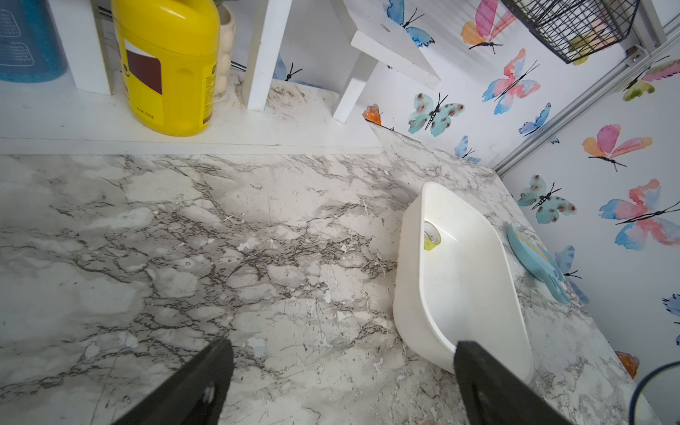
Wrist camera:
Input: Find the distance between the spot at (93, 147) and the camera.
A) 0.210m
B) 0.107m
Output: A
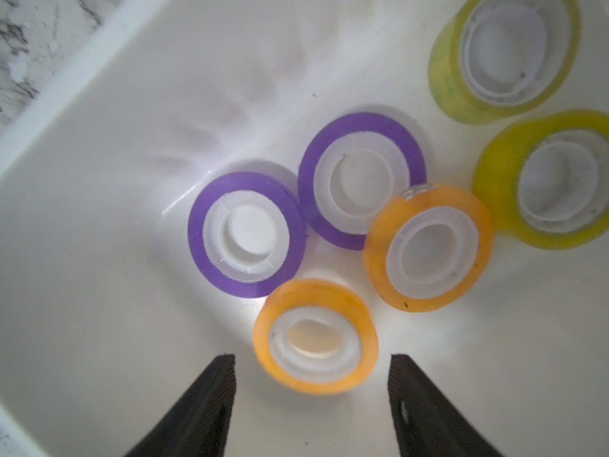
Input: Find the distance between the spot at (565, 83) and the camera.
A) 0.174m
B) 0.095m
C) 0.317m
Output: B
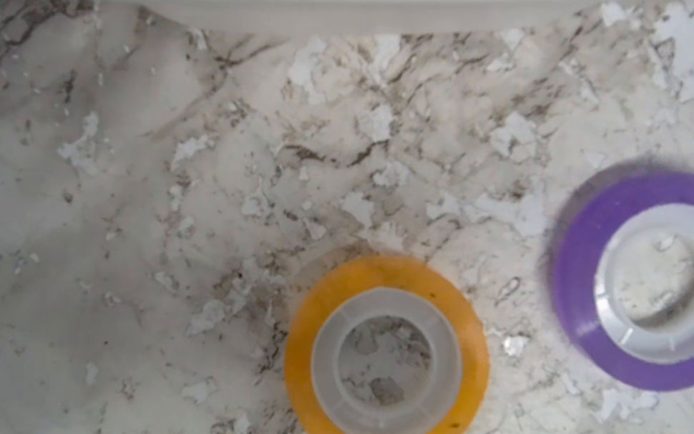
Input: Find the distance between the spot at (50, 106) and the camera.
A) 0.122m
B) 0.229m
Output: A
